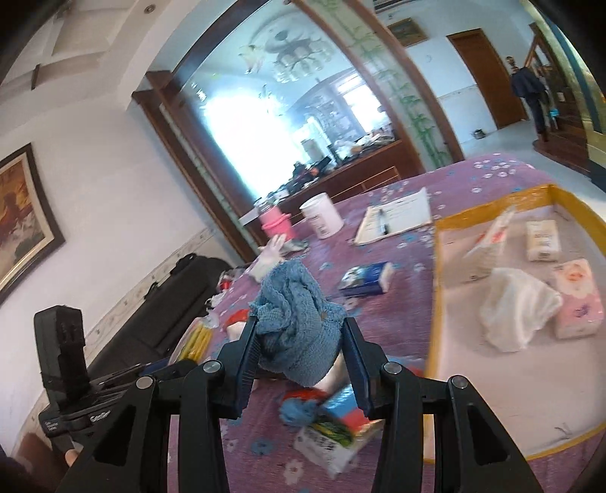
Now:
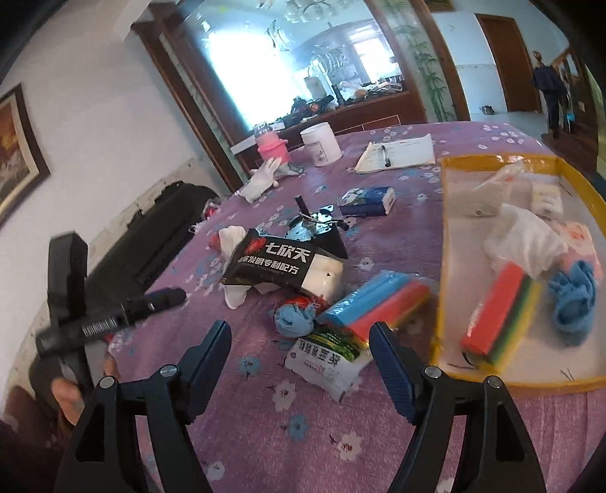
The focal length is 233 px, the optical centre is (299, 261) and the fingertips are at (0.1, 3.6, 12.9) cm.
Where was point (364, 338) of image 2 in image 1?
[356, 427]
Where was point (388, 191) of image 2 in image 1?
[386, 267]
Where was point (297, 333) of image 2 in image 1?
[299, 424]
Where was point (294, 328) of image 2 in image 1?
[296, 422]
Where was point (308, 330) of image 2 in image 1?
[309, 421]
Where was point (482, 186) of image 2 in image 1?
[474, 250]
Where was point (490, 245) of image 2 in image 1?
[484, 313]
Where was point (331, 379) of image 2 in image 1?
[328, 463]
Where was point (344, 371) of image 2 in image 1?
[340, 456]
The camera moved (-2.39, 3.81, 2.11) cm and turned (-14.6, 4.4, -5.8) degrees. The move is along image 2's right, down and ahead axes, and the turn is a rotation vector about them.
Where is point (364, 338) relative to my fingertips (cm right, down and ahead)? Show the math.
In image 1: (356, 427)
Lens distortion: too large to triangulate
Depth by eye ≈ 14.6 cm
Right of the camera ≈ 4.4 cm
Down from the camera ≈ 5.1 cm
Offset = (right, down, depth) - fingertips = (4.4, 5.1, 14.6) - (0.1, 3.6, 12.9) = (4.3, 1.5, 1.7) cm
Between the fingers? no
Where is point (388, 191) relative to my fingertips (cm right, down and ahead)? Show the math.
In image 1: (386, 267)
Lens distortion: too large to triangulate
Depth by eye ≈ 30.8 cm
Right of the camera ≈ 13.0 cm
Down from the camera ≈ -10.1 cm
Offset = (right, down, depth) - fingertips = (13.0, -10.1, 30.8) - (0.1, 3.6, 12.9) = (12.9, -13.7, 17.9) cm
Between the fingers? no
